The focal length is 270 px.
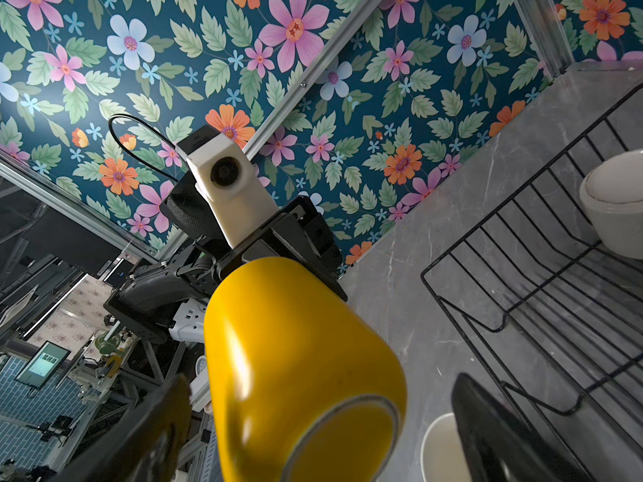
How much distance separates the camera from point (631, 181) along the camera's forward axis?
0.282m

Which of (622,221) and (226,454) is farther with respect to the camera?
(622,221)

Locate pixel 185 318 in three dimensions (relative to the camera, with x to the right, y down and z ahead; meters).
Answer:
(-0.244, 0.128, 0.478)

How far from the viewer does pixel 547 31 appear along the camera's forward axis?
0.562 meters

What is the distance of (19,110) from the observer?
0.578 m

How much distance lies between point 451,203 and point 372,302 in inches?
10.68

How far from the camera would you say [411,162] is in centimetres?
69.7

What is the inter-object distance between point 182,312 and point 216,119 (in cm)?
41.4

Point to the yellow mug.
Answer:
(291, 354)

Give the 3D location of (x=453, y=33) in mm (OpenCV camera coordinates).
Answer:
(279, -412, 573)

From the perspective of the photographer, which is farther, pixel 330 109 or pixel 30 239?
pixel 30 239

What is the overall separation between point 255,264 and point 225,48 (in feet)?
1.942

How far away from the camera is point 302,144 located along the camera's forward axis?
2.153 ft

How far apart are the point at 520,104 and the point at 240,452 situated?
0.837 meters

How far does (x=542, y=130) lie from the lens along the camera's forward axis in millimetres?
544

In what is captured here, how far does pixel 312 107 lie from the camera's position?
61.9 centimetres

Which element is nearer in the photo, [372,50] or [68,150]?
[372,50]

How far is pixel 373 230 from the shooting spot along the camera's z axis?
0.781 meters
